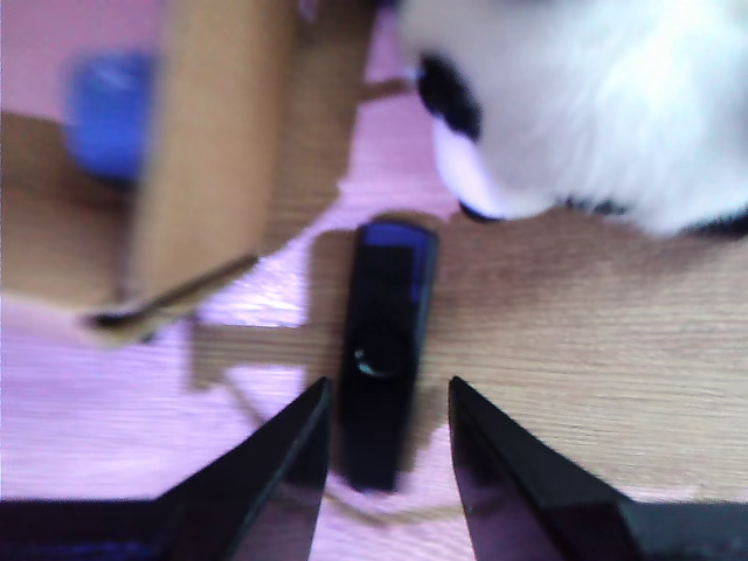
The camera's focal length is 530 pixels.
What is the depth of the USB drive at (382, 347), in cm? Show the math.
True span ≈ 7.2 cm
Endpoints: (364, 491), (399, 221)
Span in pixels = √((399 − 364)² + (491 − 221)²) = 272 px
Distance from the camera = focal length × true span ÷ span in pixels = 530 × 7.2 ÷ 272 = 14.0 cm
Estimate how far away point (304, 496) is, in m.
0.102
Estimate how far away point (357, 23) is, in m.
0.127
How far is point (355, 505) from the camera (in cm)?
14.8
